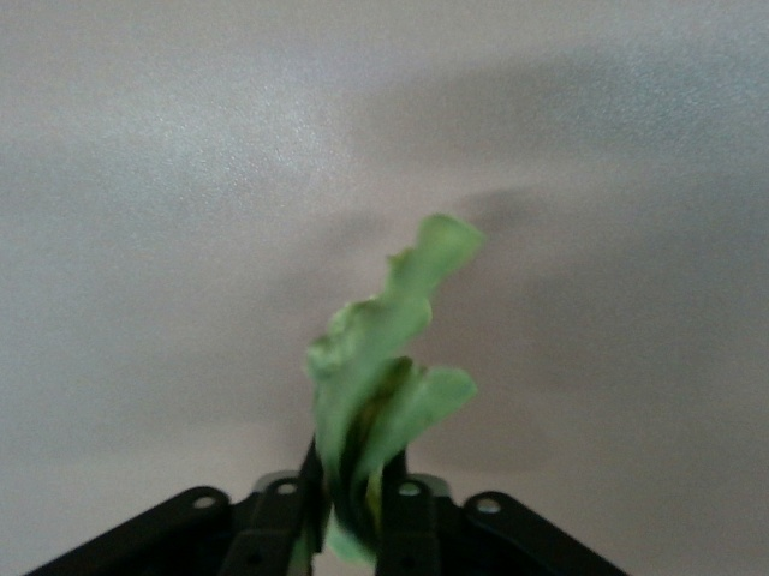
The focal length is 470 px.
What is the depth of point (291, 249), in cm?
19.0
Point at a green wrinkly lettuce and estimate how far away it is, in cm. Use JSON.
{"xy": [377, 399], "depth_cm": 14.0}
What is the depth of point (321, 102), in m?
0.17
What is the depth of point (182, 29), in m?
0.17
